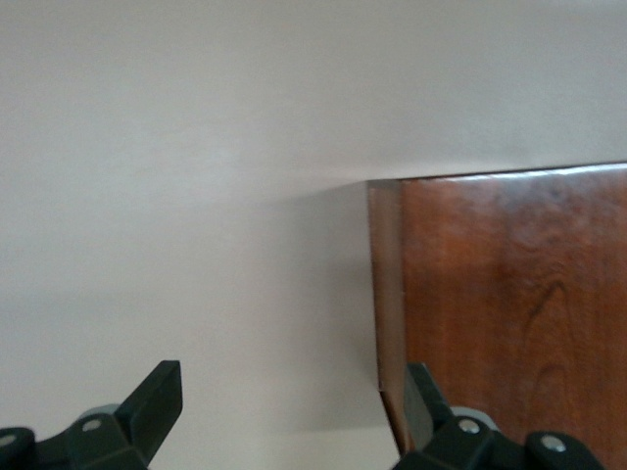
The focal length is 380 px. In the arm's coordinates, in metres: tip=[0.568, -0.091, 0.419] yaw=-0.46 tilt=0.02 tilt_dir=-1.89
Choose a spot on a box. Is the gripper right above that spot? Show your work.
Box: pixel (509, 305)
Where the gripper would land: (309, 249)
Offset right in the picture ≈ 0.206 m
Offset up in the picture ≈ -0.032 m
Picture right, in the arm's axes = (cos(yaw), sin(yaw)) = (cos(-0.46), sin(-0.46)) = (0.896, -0.444)
Picture up, in the arm's axes = (-sin(yaw), cos(yaw)) = (0.444, 0.896)
Move = offset right × picture right + offset up × picture up = 0.206 × (0.896, -0.444) + (-0.032) × (0.444, 0.896) = (0.170, -0.120) m
Target = tip + move = (0.568, -0.091) + (0.170, -0.120) = (0.738, -0.211) m
Length of the move = √(0.170² + (-0.120)²) = 0.208 m
Lined up (within 0.02 m)? 0.208 ≥ 0.02, so no
